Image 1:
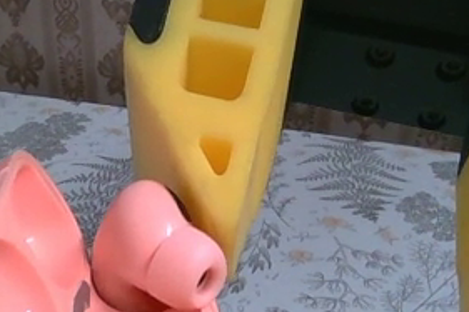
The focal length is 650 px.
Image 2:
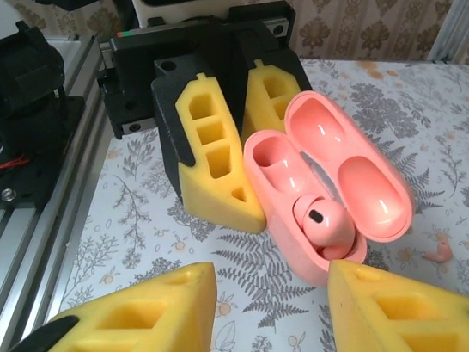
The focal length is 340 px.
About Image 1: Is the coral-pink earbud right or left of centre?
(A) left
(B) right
(A) left

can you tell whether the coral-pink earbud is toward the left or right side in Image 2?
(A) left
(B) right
(B) right

